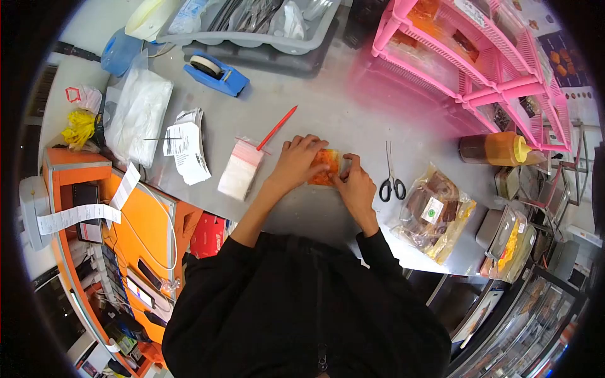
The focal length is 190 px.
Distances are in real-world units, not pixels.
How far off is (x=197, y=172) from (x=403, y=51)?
637mm

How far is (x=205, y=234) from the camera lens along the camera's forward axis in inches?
36.28

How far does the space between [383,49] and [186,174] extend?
577mm

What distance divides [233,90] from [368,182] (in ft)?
1.219

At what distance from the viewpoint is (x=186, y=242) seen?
536 millimetres

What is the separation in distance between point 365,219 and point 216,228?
845 mm

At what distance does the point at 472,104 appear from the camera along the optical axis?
1.195 feet

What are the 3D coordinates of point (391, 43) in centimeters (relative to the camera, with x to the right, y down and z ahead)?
(21.4, -40.4, 38.6)

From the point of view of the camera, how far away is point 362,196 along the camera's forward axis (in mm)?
367

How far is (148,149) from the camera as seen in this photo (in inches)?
14.73

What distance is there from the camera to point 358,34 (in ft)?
1.405

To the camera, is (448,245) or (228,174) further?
(448,245)

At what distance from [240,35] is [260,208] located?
1.294ft

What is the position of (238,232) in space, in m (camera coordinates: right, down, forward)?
(-0.138, 0.078, 0.331)

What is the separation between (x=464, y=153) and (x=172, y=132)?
2.583ft

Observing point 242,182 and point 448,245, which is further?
point 448,245

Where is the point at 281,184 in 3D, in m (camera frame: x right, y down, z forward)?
(-0.058, -0.010, 0.340)

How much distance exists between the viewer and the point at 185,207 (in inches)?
19.61

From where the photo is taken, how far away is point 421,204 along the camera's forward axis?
1.414ft

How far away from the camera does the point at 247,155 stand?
41.5 centimetres
